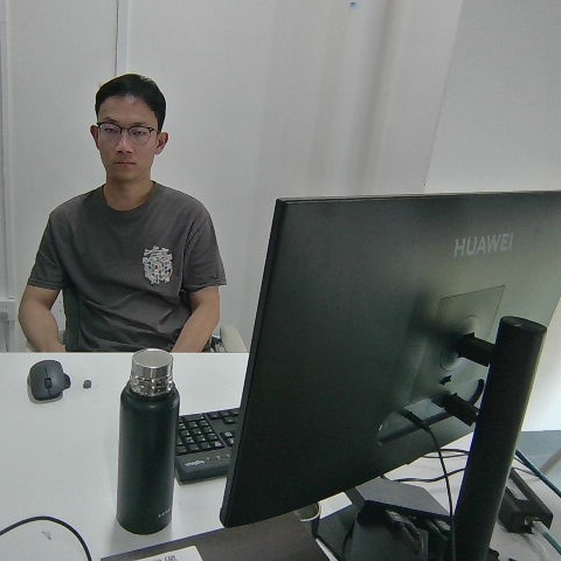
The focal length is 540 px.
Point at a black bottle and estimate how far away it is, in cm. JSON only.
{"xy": [149, 414], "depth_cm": 61.2}
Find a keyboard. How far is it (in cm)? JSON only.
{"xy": [206, 435], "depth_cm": 83.7}
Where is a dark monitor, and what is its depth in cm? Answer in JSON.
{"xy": [380, 283], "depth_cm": 47.5}
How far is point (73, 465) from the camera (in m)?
0.775
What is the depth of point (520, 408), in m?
0.523
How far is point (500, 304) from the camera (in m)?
0.598
